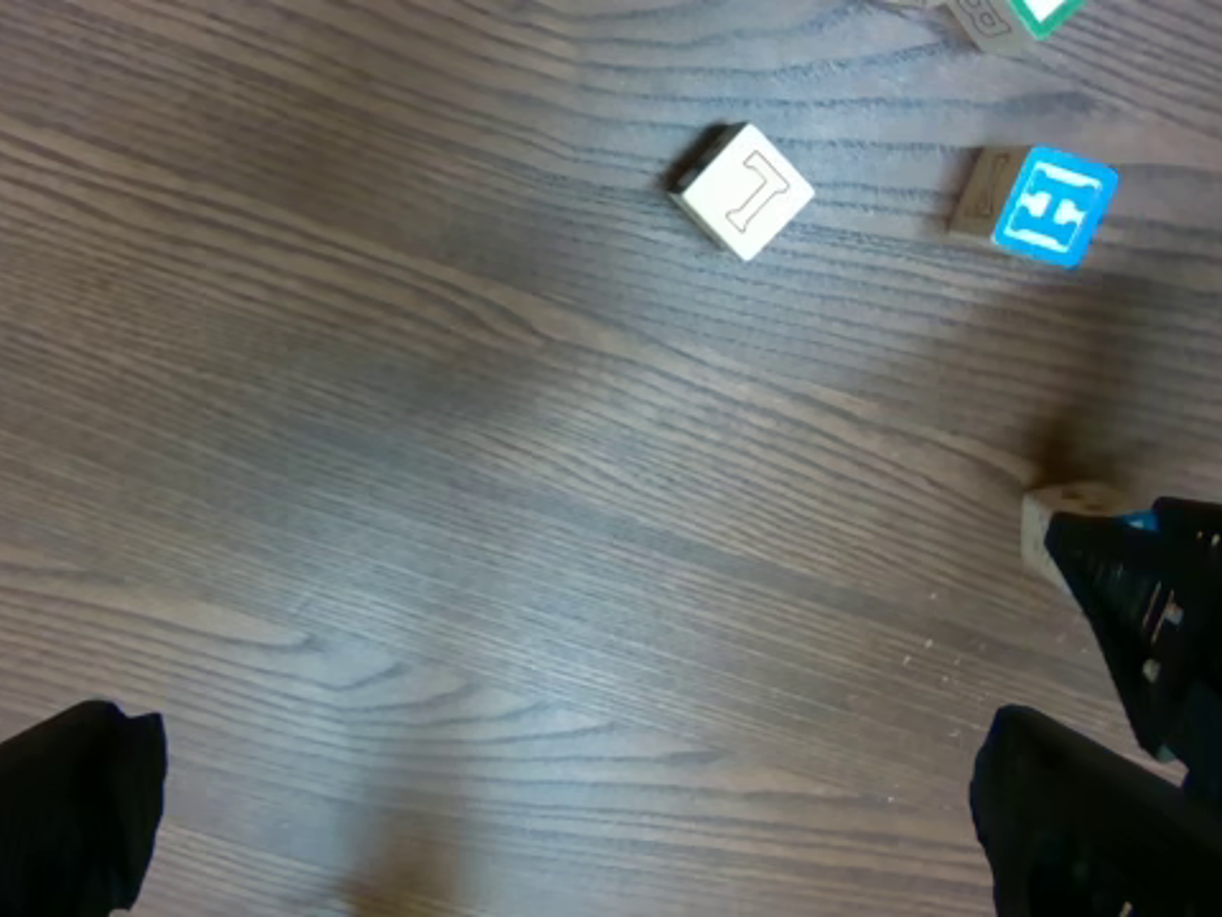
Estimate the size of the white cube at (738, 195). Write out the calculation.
Real size: about 3.1 cm
Opposite edges: (705, 229), (780, 153)
Apparent size = sqrt((780 - 705)^2 + (229 - 153)^2) = 107 px
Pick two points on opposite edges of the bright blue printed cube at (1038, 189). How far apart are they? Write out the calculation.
Real size: about 3.1 cm
Opposite edges: (1019, 252), (1052, 148)
Apparent size = sqrt((1052 - 1019)^2 + (252 - 148)^2) = 109 px
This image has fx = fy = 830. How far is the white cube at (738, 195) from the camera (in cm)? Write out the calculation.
Depth = focal length * real size / apparent size = 830 * 3.1 / 107 = 24.0 cm
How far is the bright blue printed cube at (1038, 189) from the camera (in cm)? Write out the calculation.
Depth = focal length * real size / apparent size = 830 * 3.1 / 109 = 23.6 cm
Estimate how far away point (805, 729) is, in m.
0.36
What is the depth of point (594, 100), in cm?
27.2
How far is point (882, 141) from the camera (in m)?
0.28
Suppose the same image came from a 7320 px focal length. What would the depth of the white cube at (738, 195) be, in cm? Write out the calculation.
Depth = focal length * real size / apparent size = 7320 * 3.1 / 107 = 212.1 cm
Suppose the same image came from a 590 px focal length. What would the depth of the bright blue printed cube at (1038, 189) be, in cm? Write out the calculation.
Depth = focal length * real size / apparent size = 590 * 3.1 / 109 = 16.8 cm
